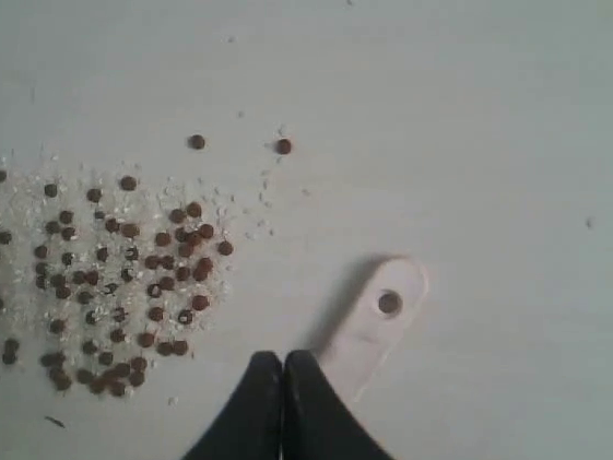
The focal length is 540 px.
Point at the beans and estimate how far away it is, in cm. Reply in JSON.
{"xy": [125, 275], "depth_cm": 30.0}
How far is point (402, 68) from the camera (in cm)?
26.6
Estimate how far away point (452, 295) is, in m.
0.251
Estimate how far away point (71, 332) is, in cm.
30.8
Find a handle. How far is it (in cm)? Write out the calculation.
Pixel: (375, 321)
Opposite edges: (349, 310), (395, 342)
Size in the image = √((395 − 349)² + (342 − 310)²) = 56 px
Actual size ≈ 2.6 cm
Distance = focal length × actual size / size in the image = 540 × 2.6 / 56 = 25.1 cm
